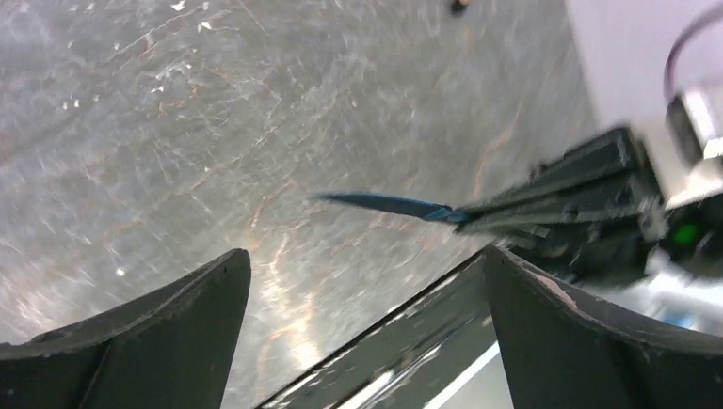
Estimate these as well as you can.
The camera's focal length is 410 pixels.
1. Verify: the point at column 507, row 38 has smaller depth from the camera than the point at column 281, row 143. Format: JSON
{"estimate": false}
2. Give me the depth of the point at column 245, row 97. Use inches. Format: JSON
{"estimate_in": 14.8}
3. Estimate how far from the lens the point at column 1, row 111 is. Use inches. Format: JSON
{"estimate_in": 11.3}
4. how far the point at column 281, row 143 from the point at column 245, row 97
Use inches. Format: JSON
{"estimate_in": 2.1}
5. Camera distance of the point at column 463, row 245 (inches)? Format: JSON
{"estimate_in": 20.1}
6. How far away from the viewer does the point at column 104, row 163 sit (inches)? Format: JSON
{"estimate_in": 12.5}
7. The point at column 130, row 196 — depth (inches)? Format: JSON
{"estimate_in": 12.8}
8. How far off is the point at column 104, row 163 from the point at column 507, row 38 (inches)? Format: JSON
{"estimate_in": 20.7}
